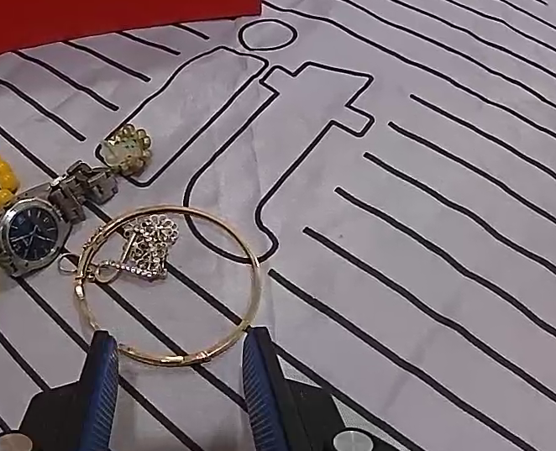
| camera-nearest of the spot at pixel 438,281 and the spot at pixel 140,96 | the spot at pixel 438,281 |
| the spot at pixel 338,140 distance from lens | 190 millimeters |
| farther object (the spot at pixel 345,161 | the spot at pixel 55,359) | the spot at pixel 345,161 |
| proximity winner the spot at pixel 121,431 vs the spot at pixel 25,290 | the spot at pixel 121,431 |
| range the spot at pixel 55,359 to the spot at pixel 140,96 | 111 millimeters |
